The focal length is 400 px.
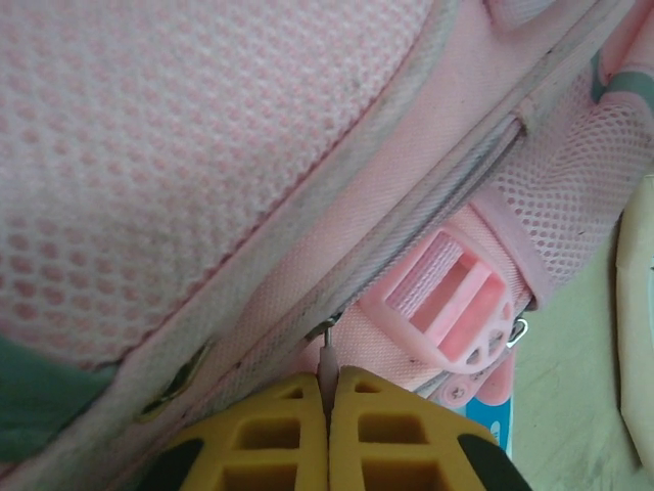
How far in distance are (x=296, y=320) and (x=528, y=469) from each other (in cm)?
17.9

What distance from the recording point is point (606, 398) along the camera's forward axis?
233 millimetres

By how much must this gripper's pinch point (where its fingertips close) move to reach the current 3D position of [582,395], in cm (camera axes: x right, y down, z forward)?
(14.0, 4.7, 12.4)

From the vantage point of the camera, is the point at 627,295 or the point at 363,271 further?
the point at 627,295

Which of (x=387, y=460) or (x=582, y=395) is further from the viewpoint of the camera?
(x=582, y=395)

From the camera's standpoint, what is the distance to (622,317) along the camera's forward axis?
0.23 metres

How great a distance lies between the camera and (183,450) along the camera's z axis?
0.06 meters

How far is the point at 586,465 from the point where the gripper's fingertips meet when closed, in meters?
0.21

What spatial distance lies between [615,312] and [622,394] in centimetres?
4.9

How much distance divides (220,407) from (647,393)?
0.27 metres

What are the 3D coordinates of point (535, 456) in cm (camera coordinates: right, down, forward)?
(10.4, 10.3, 19.4)

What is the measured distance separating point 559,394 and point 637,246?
0.09m

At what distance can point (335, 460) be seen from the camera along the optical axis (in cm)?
5.8

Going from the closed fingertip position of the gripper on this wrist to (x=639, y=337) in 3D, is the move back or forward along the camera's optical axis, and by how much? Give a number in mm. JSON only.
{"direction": "forward", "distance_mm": 131}

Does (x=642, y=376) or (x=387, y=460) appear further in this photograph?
(x=642, y=376)

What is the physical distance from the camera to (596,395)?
0.23m

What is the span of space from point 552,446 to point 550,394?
0.03 meters

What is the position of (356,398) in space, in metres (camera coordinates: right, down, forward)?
(0.006, 0.029, 0.076)

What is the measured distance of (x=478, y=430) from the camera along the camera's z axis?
6.5 centimetres

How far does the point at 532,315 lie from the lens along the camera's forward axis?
0.18 meters

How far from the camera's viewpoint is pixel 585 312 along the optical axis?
0.21 metres

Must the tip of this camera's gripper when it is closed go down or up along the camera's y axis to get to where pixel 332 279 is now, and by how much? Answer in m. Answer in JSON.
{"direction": "up", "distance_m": 0.028}

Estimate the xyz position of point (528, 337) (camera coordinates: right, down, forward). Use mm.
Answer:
(95, 42, 184)

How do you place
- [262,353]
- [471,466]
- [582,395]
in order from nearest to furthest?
[471,466] < [262,353] < [582,395]

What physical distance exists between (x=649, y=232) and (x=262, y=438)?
23.7 cm

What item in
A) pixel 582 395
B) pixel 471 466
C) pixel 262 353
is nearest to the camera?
pixel 471 466

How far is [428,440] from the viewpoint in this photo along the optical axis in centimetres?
6.3
